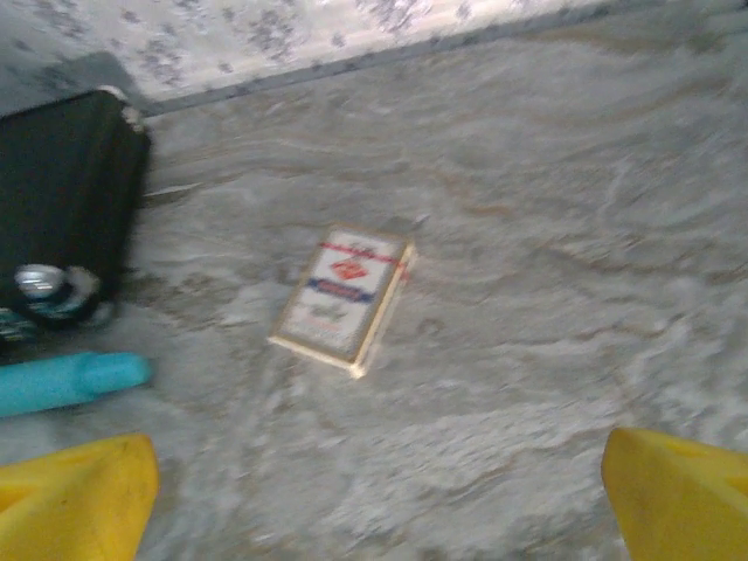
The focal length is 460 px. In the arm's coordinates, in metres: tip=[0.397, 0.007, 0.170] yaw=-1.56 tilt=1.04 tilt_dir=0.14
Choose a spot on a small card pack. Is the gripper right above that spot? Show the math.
Small card pack: pixel (343, 298)
Spot straight below the gripper: (450, 525)
Gap right in the image ≈ -0.050 m
Gap up in the image ≈ 0.122 m
Image right, in the arm's axes = (cos(yaw), sin(yaw)) = (cos(-1.56), sin(-1.56)) = (0.011, -1.000)
Image up, in the arm's axes = (-sin(yaw), cos(yaw)) = (1.000, 0.011)
Move = gap right × image right + gap up × image up = -0.050 × (0.011, -1.000) + 0.122 × (1.000, 0.011) = (0.121, 0.051) m
Target = tip + move = (0.397, 0.007) + (0.121, 0.051) = (0.518, 0.058) m
Length of the move = √(0.121² + 0.051²) = 0.131 m
Lined up (within 0.02 m)? 0.131 ≥ 0.02, so no
